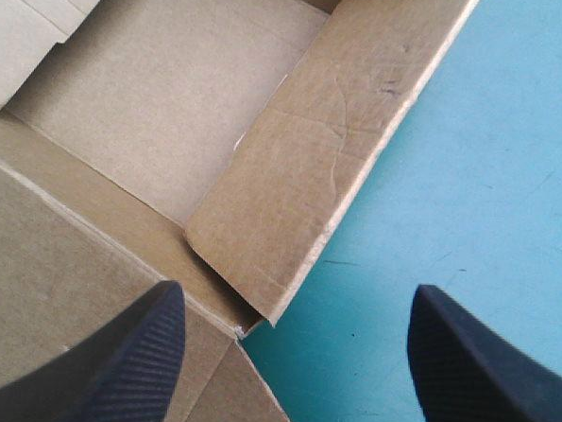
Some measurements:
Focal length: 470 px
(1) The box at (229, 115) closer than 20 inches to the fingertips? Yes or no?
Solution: yes
